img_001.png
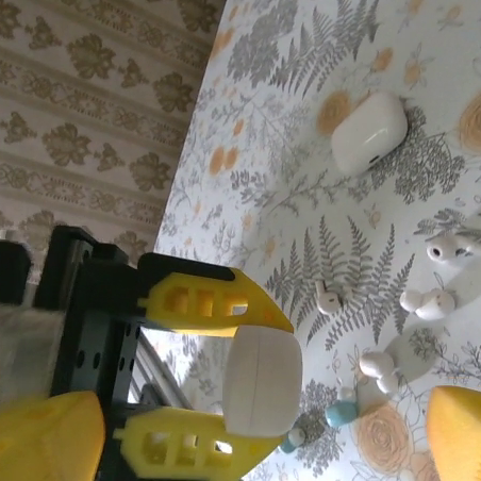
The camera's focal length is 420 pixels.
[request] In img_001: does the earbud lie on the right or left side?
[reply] Right.
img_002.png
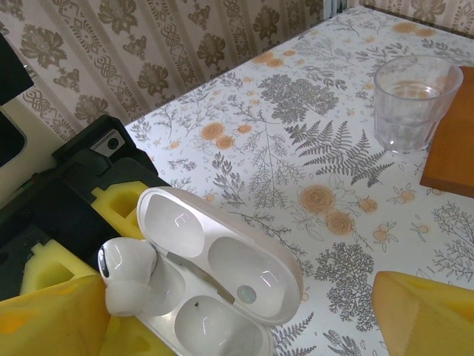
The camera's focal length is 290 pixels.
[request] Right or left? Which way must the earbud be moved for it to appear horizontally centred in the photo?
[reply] Right.
